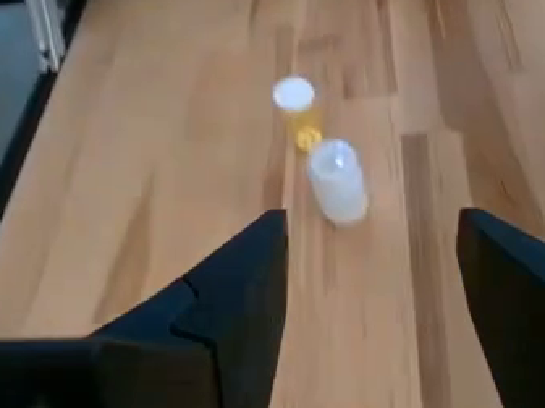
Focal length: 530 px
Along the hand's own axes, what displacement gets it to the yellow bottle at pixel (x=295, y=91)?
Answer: left by 3.6 cm, down by 3.9 cm and forward by 24.8 cm
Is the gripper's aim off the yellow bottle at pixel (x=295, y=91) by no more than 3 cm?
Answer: no
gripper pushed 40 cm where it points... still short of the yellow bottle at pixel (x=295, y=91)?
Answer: no
